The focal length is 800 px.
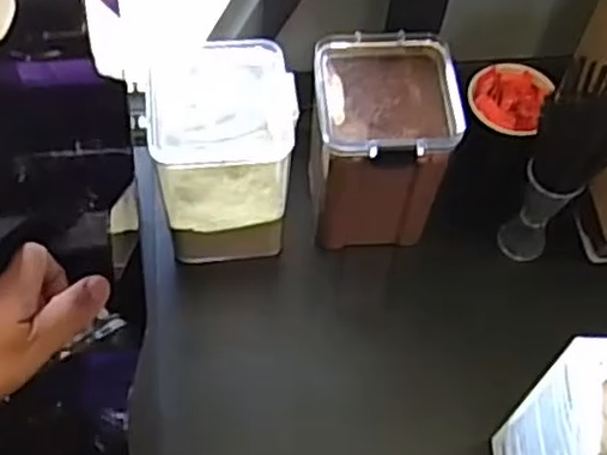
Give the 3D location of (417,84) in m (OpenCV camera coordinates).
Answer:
(0.091, -0.113, 0.648)

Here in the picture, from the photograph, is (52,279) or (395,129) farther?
(395,129)

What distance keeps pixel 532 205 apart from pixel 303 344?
22.9 cm

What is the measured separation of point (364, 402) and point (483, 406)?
0.098 metres

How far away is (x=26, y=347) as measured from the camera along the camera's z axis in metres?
0.426

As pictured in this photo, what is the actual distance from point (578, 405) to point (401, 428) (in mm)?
226

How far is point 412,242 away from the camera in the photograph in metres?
0.719

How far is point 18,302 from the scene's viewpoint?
437mm

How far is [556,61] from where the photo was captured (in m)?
0.812

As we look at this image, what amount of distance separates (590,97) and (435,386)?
26.2 centimetres

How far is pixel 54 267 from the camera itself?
0.496 m

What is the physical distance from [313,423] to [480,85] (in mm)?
329

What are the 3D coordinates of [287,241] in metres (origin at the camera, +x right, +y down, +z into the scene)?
(-0.015, 0.014, 0.735)

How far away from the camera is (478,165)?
2.416 feet

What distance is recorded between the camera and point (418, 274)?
721 millimetres

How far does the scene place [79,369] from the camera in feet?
1.757

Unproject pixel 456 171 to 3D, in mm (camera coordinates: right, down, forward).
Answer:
(141, -50, 742)

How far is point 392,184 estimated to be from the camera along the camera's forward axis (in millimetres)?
640

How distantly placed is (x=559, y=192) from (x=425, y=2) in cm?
19.0
